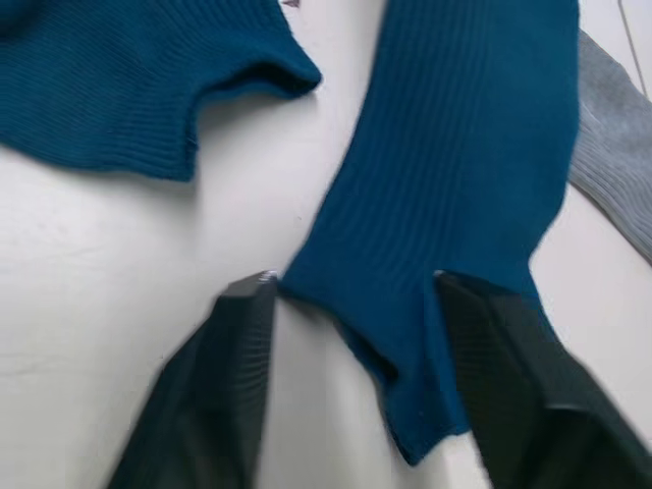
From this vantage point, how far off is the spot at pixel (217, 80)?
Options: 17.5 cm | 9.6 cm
9.6 cm
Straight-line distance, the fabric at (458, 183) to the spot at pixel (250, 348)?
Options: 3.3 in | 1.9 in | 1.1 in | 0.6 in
3.3 in
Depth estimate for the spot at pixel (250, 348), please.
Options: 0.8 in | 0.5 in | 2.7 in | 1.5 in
2.7 in
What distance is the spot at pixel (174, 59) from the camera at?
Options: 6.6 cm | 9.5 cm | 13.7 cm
9.5 cm
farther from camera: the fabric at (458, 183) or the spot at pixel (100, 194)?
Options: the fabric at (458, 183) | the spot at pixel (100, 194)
the fabric at (458, 183)
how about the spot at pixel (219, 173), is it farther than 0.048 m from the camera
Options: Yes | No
Yes
